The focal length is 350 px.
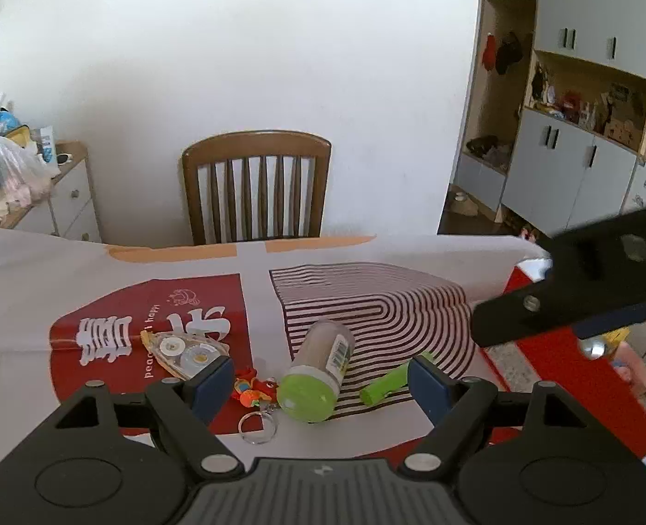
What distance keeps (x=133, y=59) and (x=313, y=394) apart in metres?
1.017

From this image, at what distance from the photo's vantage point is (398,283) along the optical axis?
1.369 ft

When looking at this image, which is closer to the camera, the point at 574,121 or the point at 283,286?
the point at 283,286

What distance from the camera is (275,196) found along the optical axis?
1.123 metres

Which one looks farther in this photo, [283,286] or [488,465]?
[283,286]

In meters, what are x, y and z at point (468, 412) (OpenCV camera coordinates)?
(0.038, 0.038, 0.077)

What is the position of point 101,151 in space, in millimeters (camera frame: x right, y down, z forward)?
(-681, -351, 872)

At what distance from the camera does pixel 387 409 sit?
0.891 feet

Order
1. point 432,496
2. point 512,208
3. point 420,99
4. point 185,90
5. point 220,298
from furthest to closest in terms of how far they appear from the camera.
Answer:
point 512,208, point 420,99, point 185,90, point 220,298, point 432,496

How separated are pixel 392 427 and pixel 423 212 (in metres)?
1.193

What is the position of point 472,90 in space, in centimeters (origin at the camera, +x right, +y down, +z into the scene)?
(129.9, -151.3, 257.1)

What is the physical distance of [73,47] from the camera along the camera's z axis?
2.189ft

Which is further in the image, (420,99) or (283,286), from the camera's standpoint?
(420,99)

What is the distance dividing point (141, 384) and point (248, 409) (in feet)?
0.327

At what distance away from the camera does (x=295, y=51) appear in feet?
2.931

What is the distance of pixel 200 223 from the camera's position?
1.018m

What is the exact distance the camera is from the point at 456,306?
1.279 ft

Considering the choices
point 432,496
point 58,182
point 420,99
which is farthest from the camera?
point 420,99

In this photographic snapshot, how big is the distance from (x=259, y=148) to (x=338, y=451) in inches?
36.48

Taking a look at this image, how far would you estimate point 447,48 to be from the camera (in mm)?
989

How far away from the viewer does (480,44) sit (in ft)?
7.615

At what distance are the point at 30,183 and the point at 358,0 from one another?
39.76 inches

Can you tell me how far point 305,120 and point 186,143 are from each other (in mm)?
374
